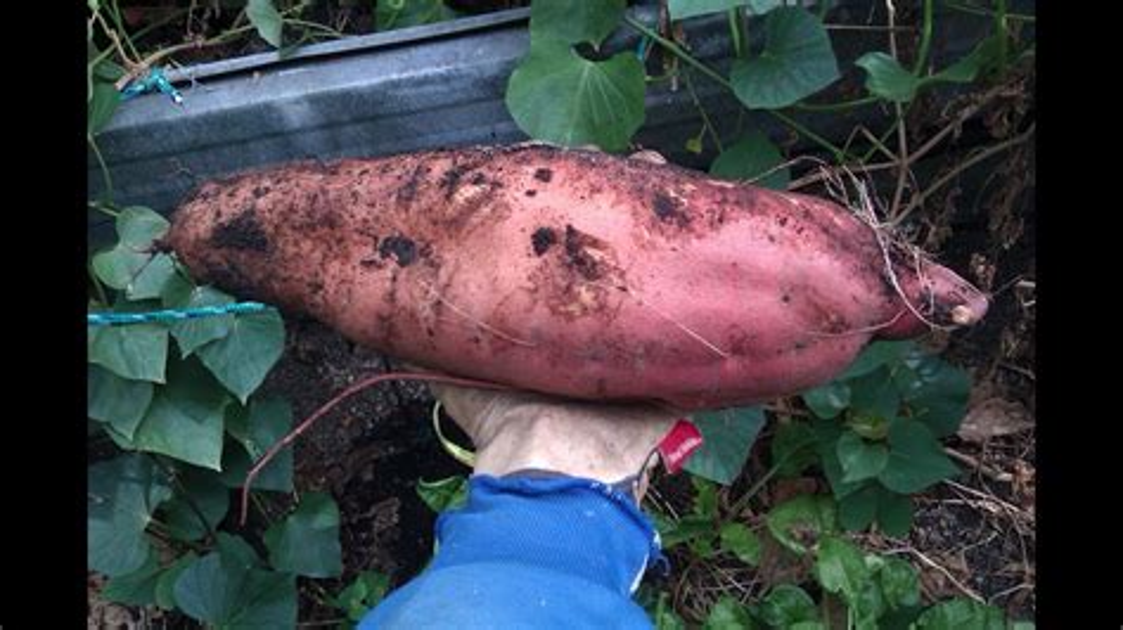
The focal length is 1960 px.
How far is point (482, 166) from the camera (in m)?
0.95
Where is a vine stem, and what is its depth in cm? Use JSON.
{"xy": [335, 403], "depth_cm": 99.5}
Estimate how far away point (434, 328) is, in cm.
94.5
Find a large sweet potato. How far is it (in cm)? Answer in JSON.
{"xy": [567, 273], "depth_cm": 92.4}
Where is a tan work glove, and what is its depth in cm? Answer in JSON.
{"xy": [560, 434], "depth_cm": 94.6}
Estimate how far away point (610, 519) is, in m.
0.93
